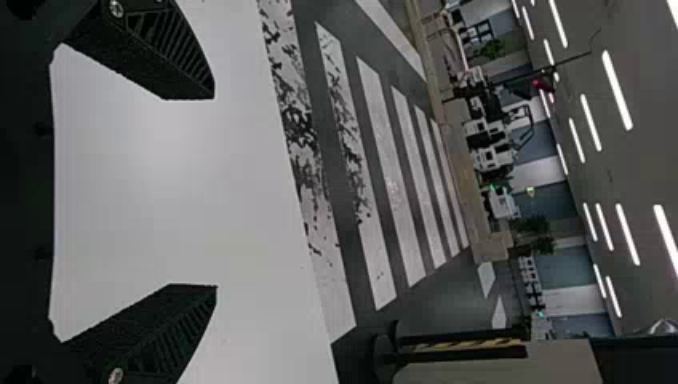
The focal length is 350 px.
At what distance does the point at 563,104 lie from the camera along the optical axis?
30.120 feet

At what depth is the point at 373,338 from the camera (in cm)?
227.0

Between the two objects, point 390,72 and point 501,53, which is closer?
point 390,72

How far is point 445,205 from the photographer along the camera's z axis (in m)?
5.09

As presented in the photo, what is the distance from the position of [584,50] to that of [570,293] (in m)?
8.80

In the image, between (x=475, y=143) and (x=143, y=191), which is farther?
(x=475, y=143)

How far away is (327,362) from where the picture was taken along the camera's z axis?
57.6 centimetres

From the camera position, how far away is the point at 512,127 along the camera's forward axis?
12.53 metres

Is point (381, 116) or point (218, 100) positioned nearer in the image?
point (218, 100)

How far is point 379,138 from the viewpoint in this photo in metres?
3.36

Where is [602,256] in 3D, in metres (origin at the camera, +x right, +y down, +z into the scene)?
(7.503, 1.933, 10.027)

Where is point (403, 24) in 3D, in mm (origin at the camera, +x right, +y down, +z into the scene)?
(1010, -2825, 5893)

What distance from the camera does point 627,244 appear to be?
6.88 metres

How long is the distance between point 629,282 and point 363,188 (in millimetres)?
8282

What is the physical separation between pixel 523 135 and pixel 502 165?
4.28 meters

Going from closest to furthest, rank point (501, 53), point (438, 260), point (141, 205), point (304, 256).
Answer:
1. point (141, 205)
2. point (304, 256)
3. point (438, 260)
4. point (501, 53)

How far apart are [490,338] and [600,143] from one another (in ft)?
21.14

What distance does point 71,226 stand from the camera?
0.31 m

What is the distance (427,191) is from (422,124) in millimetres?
1246

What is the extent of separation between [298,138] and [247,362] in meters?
1.75

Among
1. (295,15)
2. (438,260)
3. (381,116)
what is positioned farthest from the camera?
(438,260)

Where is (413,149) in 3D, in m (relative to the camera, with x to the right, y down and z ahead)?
(0.858, -0.510, 4.333)

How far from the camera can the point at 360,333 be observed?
2.15 metres
